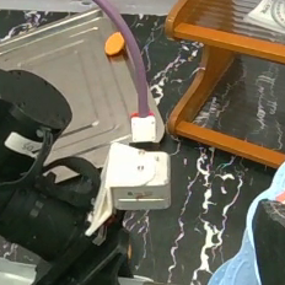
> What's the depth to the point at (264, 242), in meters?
The point at (264, 242) sits about 0.14 m away.
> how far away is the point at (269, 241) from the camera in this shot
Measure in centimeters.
I'd estimate 13 cm.
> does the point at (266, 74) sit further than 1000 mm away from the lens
No.
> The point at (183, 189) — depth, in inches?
Close to 27 in.
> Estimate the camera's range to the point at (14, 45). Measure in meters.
Estimated at 0.94 m.
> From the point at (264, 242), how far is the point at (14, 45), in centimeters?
86 cm or so.
